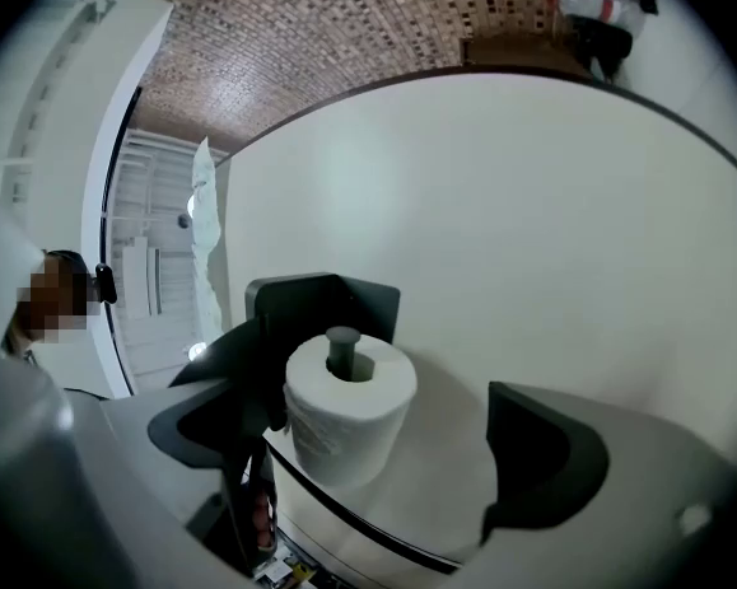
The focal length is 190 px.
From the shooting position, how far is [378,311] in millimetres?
204

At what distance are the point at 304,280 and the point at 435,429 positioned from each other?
223 mm

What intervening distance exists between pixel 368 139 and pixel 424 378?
261 mm

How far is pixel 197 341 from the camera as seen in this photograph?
326.9 centimetres

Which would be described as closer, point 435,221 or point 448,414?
point 435,221

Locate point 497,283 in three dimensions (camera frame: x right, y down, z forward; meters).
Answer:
(0.105, -0.009, 0.141)

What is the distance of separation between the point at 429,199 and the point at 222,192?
0.504 meters

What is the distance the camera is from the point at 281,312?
0.162 meters

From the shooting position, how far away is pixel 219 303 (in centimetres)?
42.6

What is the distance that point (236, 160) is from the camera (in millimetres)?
321

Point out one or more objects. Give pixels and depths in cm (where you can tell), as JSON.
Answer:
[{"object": "toilet paper roll", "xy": [340, 425]}, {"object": "holder", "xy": [322, 299], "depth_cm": 20.6}]

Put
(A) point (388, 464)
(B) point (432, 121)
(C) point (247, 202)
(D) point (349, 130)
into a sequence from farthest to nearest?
(C) point (247, 202) > (A) point (388, 464) > (D) point (349, 130) > (B) point (432, 121)

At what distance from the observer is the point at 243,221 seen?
33.0 cm

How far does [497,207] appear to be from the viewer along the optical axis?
0.423ft

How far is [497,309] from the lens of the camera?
0.144 meters

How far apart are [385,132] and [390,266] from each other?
0.139m

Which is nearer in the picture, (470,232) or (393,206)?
(470,232)

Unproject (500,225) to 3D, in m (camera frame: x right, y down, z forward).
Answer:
(0.105, -0.054, 0.130)
